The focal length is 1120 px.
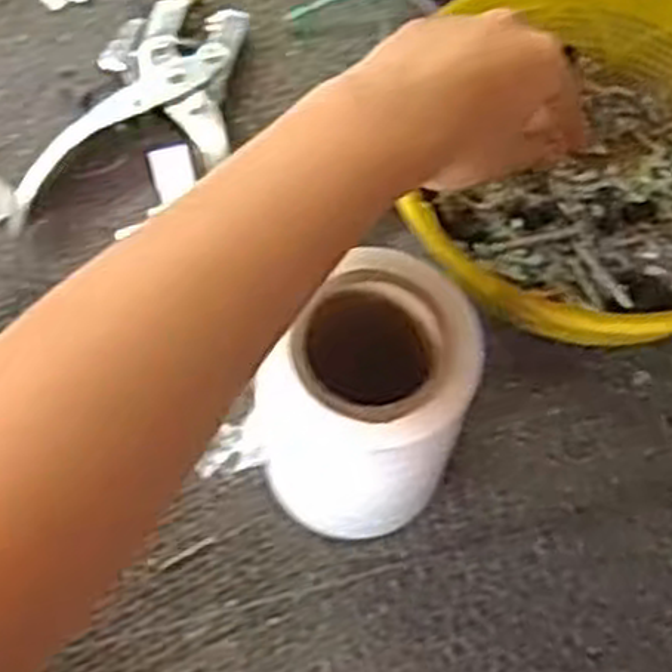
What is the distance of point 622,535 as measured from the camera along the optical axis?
474mm

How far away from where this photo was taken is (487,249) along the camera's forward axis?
493 millimetres

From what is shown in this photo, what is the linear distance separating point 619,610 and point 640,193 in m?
0.195

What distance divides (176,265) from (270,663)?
20.0cm

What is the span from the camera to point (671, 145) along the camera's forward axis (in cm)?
55.0

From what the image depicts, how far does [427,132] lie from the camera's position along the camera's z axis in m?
0.384

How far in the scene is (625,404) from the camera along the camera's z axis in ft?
1.643

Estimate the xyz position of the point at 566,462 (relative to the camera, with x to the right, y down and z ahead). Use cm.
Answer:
(10.0, 5.4, 48.7)

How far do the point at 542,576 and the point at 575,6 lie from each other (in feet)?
0.901

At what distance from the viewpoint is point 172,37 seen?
574mm

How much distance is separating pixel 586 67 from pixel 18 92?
11.52 inches

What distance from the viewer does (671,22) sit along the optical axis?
528mm

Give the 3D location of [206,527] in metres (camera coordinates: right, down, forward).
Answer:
(-0.052, 0.077, 0.473)

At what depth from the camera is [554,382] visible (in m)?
0.505

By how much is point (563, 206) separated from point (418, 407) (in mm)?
170

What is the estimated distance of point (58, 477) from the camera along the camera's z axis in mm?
273

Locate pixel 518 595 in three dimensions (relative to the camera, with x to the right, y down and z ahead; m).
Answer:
(0.074, 0.103, 0.461)

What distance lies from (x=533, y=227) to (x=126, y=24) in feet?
0.795
